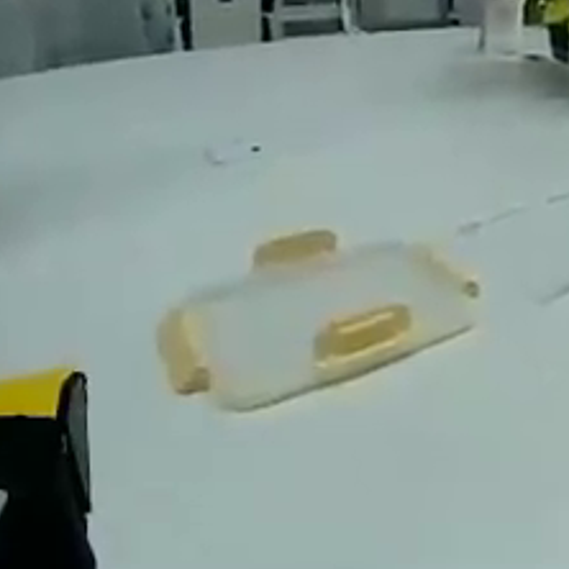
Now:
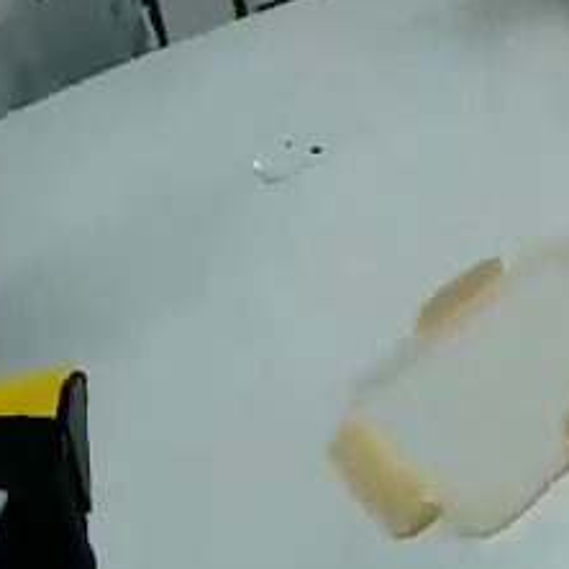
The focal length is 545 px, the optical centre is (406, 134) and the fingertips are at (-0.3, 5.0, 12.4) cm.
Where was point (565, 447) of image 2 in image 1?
[315, 365]
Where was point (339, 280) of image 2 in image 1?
[227, 233]
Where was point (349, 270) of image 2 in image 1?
[238, 228]
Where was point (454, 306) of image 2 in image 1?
[287, 259]
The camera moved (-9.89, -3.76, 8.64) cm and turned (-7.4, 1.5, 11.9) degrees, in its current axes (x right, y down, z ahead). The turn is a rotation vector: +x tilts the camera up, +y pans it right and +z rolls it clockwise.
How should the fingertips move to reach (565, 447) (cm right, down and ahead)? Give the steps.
In image 1: (315, 365)
Lens distortion: too large to triangulate
Depth ≈ 20.2 cm
Right of the camera ≈ 6.9 cm
Down from the camera ≈ 13.7 cm
From the fingertips = (right, down, depth) − fingertips = (6.9, 13.7, 20.2) − (-0.3, 5.0, 12.4) = (7.2, 8.7, 7.8) cm
If I closed now, would that point be between the fingertips? no
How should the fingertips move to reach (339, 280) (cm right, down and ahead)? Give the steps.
In image 1: (227, 233)
Lens distortion: too large to triangulate
Depth ≈ 33.7 cm
Right of the camera ≈ -4.3 cm
Down from the camera ≈ 9.3 cm
From the fingertips = (right, down, depth) − fingertips = (-4.3, 9.3, 33.7) − (-0.3, 5.0, 12.4) = (-4.0, 4.3, 21.3) cm
If I closed now, would that point be between the fingertips? no
